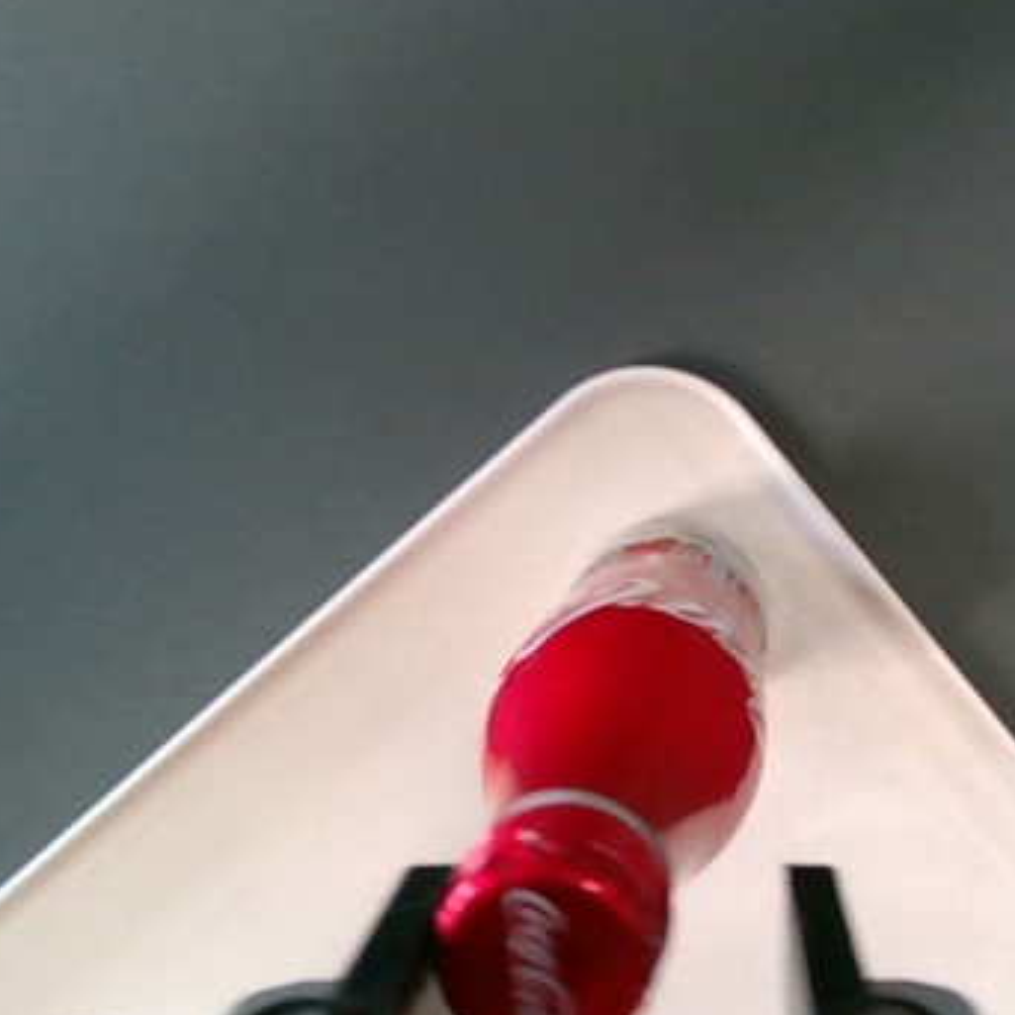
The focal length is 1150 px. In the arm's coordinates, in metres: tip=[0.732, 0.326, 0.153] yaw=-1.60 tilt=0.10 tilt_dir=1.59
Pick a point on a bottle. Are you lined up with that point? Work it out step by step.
Bottle: at (627, 713)
Spot straight below the gripper: (606, 925)
Offset right in the picture ≈ 0.000 m
Offset up in the picture ≈ 0.023 m
Picture right, in the arm's axes = (cos(yaw), sin(yaw)) = (cos(-1.60), sin(-1.60)) = (-0.029, -1.000)
Picture up, in the arm's axes = (-sin(yaw), cos(yaw)) = (1.000, -0.029)
Move = offset right × picture right + offset up × picture up = 0.000 × (-0.029, -1.000) + 0.023 × (1.000, -0.029) = (0.023, -0.001) m
Goal = tip + move = (0.732, 0.326) + (0.023, -0.001) = (0.755, 0.325) m
Length of the move = √(0.023² + (-0.001)²) = 0.023 m
Lined up (within 0.02 m)? 0.023 ≥ 0.02, so no
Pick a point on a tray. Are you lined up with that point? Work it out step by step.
Tray: at (963, 802)
Spot straight below the gripper: (606, 925)
Offset right in the picture ≈ 0.069 m
Offset up in the picture ≈ -0.043 m, ignoring height (the point only appears above the landing spot because of the viewpoint)
Picture right, in the arm's axes = (cos(yaw), sin(yaw)) = (cos(-1.60), sin(-1.60)) = (-0.029, -1.000)
Picture up, in the arm's axes = (-sin(yaw), cos(yaw)) = (1.000, -0.029)
Move = offset right × picture right + offset up × picture up = 0.069 × (-0.029, -1.000) + (-0.043) × (1.000, -0.029) = (-0.045, -0.068) m
Goal = tip + move = (0.732, 0.326) + (-0.045, -0.068) = (0.687, 0.258) m
Length of the move = √((-0.045)² + (-0.068)²) = 0.082 m
Lined up (within 0.02 m)? 0.082 ≥ 0.02, so no
